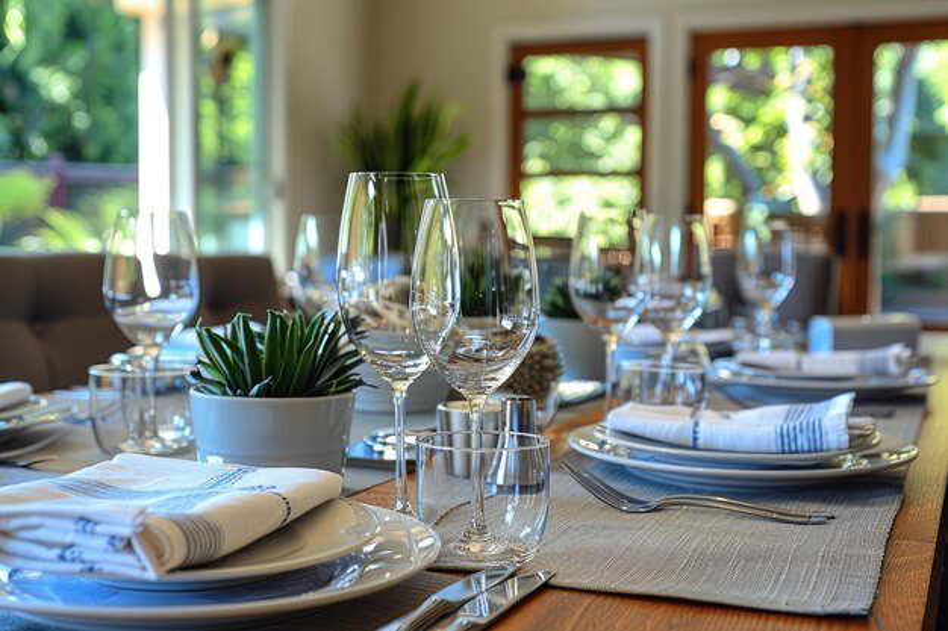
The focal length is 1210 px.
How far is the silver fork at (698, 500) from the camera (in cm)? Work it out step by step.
Edge pixels: (561, 464), (830, 520)
Actual span ≈ 20.9 cm
Apparent span = sqrt((830 - 561)^2 + (520 - 464)^2) = 275 px
Distance = focal length * actual span / apparent span = 1210 * 20.9 / 275 = 92.0 cm
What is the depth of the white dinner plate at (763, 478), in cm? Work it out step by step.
Edge pixels: (566, 443), (912, 462)
Actual span ≈ 28.7 cm
Apparent span = sqrt((912 - 566)^2 + (462 - 443)^2) = 347 px
Distance = focal length * actual span / apparent span = 1210 * 28.7 / 347 = 100.1 cm
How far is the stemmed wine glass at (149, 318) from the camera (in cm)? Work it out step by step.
Edge pixels: (151, 211), (151, 453)
Actual span ≈ 25.0 cm
Apparent span = 453 - 211 = 242 px
Distance = focal length * actual span / apparent span = 1210 * 25.0 / 242 = 125.0 cm
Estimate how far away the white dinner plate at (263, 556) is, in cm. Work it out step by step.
Edge pixels: (120, 587), (366, 505)
Actual span ≈ 14.1 cm
Apparent span = sqrt((366 - 120)^2 + (587 - 505)^2) = 259 px
Distance = focal length * actual span / apparent span = 1210 * 14.1 / 259 = 65.9 cm
